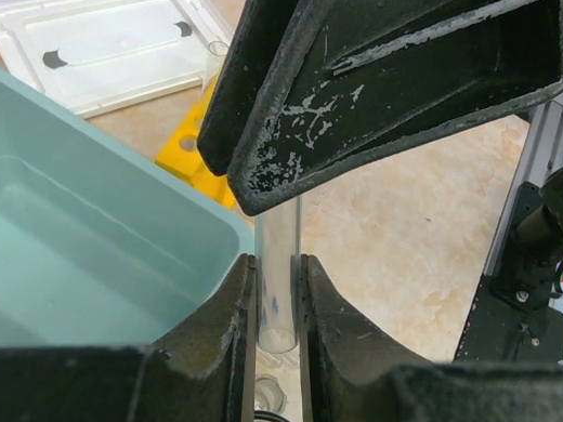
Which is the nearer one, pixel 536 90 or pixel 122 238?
pixel 536 90

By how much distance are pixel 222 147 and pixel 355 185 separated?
48.0cm

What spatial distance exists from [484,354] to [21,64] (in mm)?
635

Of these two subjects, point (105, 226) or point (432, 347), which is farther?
point (432, 347)

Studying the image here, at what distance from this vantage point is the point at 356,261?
0.537 m

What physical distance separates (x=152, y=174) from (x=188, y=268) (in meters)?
0.115

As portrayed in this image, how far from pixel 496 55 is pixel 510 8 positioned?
0.016 m

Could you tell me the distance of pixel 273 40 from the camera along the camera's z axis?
4.65 inches

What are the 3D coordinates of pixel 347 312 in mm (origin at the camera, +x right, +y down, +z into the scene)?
(13, 21, 96)

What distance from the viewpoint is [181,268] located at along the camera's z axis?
44.8cm

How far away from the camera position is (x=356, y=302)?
511 mm

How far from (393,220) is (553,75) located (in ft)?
1.588

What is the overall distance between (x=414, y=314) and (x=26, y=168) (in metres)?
0.433

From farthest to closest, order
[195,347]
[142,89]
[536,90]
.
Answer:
[142,89] > [536,90] > [195,347]

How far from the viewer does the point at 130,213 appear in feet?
1.383

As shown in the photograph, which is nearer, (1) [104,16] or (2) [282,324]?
(2) [282,324]

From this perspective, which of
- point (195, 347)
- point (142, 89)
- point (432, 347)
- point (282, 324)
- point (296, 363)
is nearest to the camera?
point (195, 347)

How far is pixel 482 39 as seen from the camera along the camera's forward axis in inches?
4.26

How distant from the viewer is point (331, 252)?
21.10 inches

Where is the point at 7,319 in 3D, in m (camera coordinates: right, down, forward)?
(-0.247, 0.098, 0.418)

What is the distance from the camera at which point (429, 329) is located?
1.688 ft

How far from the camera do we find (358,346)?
0.078 meters

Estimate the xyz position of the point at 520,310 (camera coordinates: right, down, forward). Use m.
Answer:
(0.278, 0.116, 0.546)
